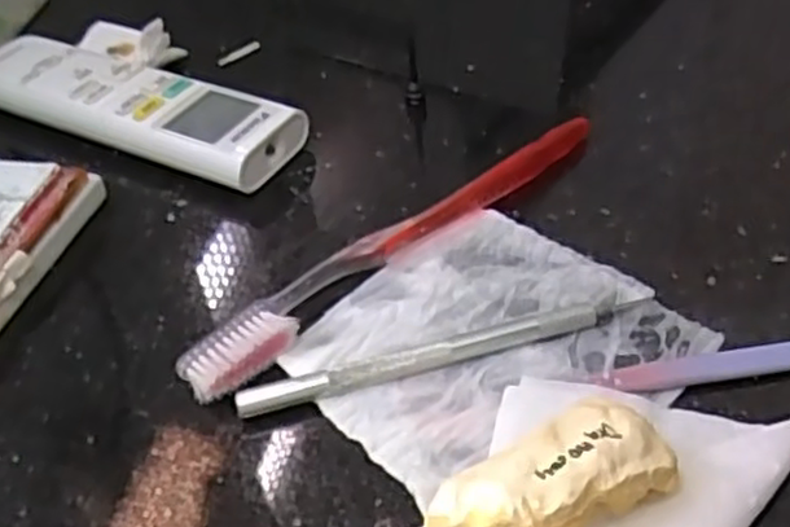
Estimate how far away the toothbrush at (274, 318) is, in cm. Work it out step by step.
Edge pixels: (191, 388), (578, 118)
True size across the view ≈ 17.3 cm
Size in the image = sqrt((578 - 191)^2 + (388 - 118)^2) = 472 px
Focal length ≈ 860 px
Depth = focal length * true size / size in the image = 860 * 17.3 / 472 = 31.5 cm
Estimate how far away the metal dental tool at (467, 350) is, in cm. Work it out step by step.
Edge pixels: (235, 408), (649, 300)
True size across the view ≈ 13.5 cm
Size in the image = sqrt((649 - 235)^2 + (408 - 300)^2) = 428 px
Depth = focal length * true size / size in the image = 860 * 13.5 / 428 = 27.1 cm
